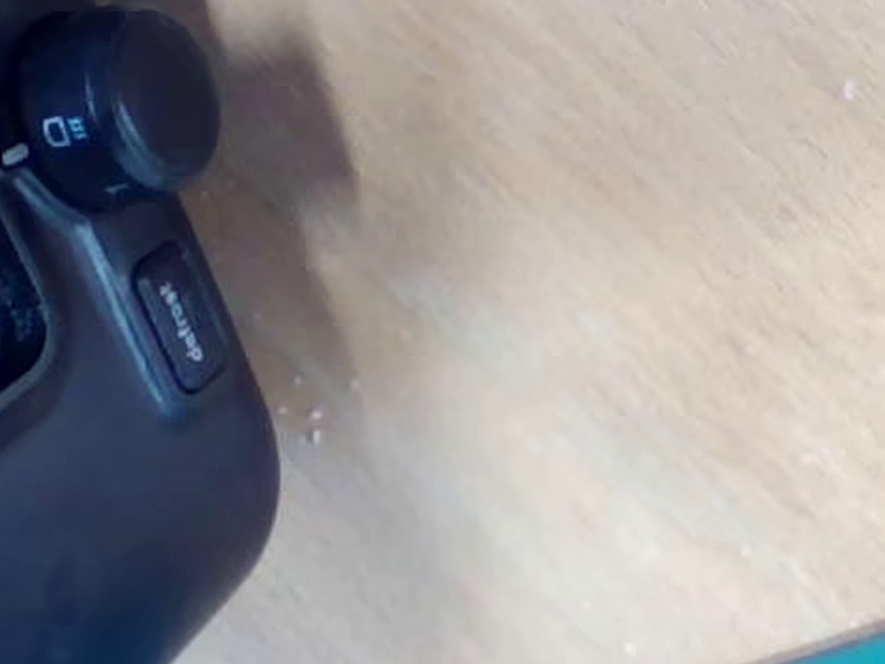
[request] The round knob at 119,77 width? No need to be exact.
[reply] 4 centimetres
